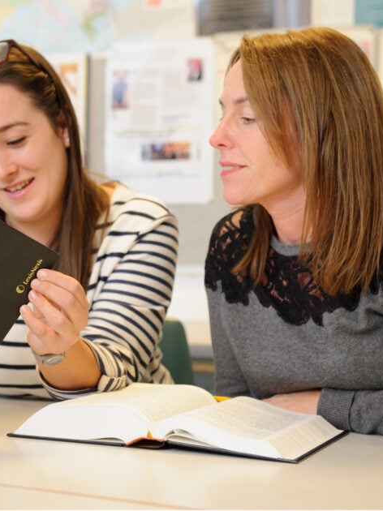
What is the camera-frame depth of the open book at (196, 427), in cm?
91.4
